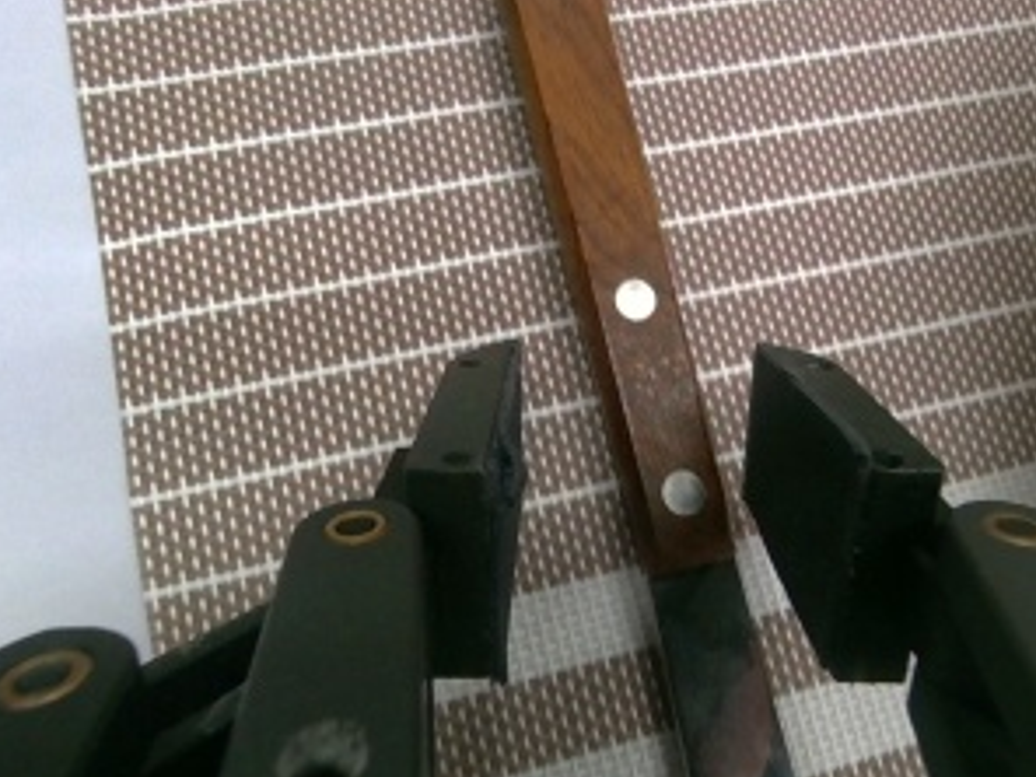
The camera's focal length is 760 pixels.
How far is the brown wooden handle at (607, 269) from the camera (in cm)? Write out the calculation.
Actual size ~ 1.5 cm
Opposite edges: (568, 279), (666, 254)
Size in the image = sqrt((666 - 568)**2 + (279 - 254)**2) = 101 px
Depth = focal length * actual size / size in the image = 760 * 1.5 / 101 = 11.3 cm
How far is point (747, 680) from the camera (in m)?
0.101
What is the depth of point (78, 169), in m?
0.114
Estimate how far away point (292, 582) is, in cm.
6.3
